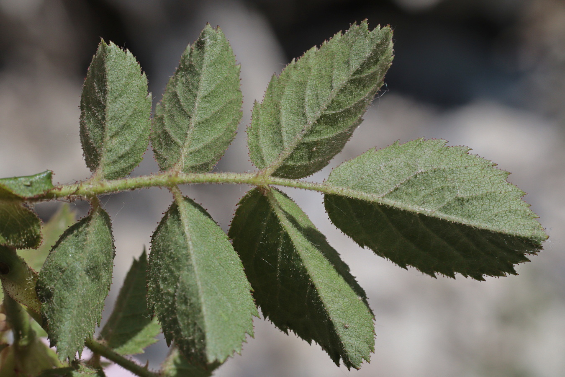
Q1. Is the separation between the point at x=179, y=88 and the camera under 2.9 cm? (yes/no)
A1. No.

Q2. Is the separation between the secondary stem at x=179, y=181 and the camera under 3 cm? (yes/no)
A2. No.

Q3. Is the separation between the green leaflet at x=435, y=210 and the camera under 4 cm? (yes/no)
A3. No.

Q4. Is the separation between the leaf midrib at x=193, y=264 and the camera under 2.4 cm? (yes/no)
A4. No.

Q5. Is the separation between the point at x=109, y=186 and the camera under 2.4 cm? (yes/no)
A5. No.

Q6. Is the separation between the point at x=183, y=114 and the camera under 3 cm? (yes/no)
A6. No.

